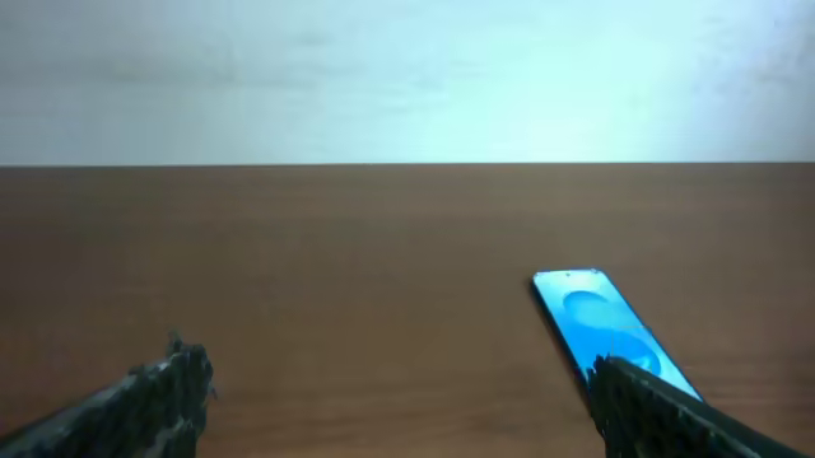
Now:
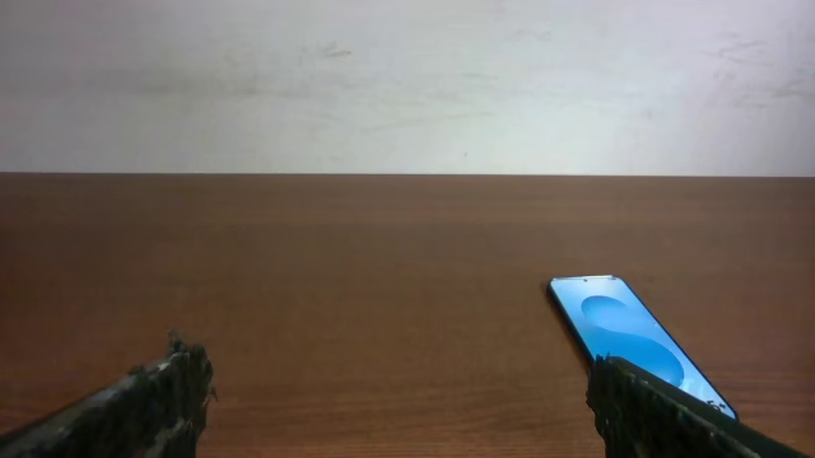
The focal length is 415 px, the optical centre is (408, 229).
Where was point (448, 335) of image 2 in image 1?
[434, 334]
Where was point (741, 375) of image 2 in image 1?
[716, 369]
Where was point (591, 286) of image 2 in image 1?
[573, 281]
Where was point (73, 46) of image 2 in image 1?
[41, 34]
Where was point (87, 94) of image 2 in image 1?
[60, 85]
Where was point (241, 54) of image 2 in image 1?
[220, 42]
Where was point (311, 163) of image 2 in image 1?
[296, 153]
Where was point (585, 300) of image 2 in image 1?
[567, 296]
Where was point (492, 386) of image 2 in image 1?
[476, 385]
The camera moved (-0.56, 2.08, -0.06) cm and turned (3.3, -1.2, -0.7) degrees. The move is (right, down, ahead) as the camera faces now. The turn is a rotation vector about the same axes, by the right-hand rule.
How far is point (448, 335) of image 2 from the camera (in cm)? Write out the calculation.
Match in image 1: (434, 334)
Lens distortion: small
With the camera's turn undone = (434, 334) rotated by (-3.3, 1.2, 0.7) degrees = (442, 360)
Disparity in y = 360 - 335 = 25 px
Pixels from centre = 360 - 229 = 131 px
Depth = (focal length * move down - pixels from centre * move ahead) / disparity = (415 * 2.08 - 131 * (-0.06)) / 25 = (863.2 - (-7.86)) / 25 = 871.06 / 25 = 34.8 cm
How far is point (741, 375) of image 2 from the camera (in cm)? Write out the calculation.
Match in image 1: (716, 369)
Lens distortion: small
With the camera's turn undone = (716, 369) rotated by (-3.3, 1.2, 0.7) degrees = (735, 403)
Disparity in y = 403 - 375 = 28 px
Pixels from centre = 403 - 229 = 174 px
Depth = (focal length * move down - pixels from centre * move ahead) / disparity = (415 * 2.08 - 174 * (-0.06)) / 28 = (863.2 - (-10.44)) / 28 = 873.64 / 28 = 31.2 cm
